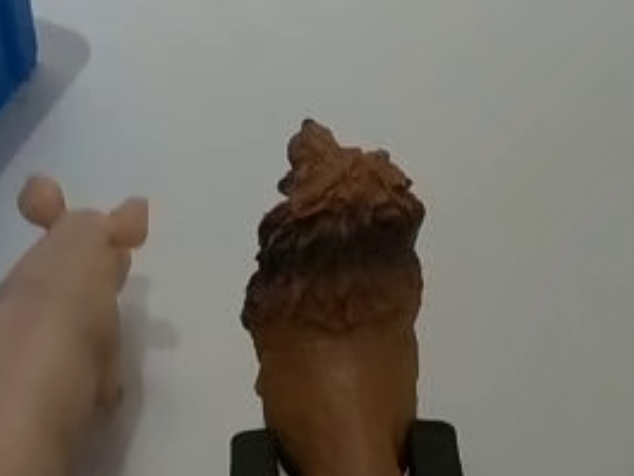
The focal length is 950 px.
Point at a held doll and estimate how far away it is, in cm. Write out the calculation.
Position in the image: (340, 383)
Edge pixels: (257, 383), (415, 387)
Span in pixels = sqrt((415 - 257)**2 + (387 - 383)**2) = 158 px
Actual span ~ 2.8 cm
Distance from the camera = focal length * actual span / span in pixels = 950 * 2.8 / 158 = 16.8 cm
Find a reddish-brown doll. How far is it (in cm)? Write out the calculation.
Position in the image: (333, 333)
Edge pixels: (257, 382), (417, 387)
Span in pixels = sqrt((417 - 257)**2 + (387 - 382)**2) = 160 px
Actual span ~ 2.8 cm
Distance from the camera = focal length * actual span / span in pixels = 950 * 2.8 / 160 = 16.6 cm
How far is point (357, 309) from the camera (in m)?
0.164
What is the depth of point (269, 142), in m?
0.297
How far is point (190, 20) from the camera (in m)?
0.334
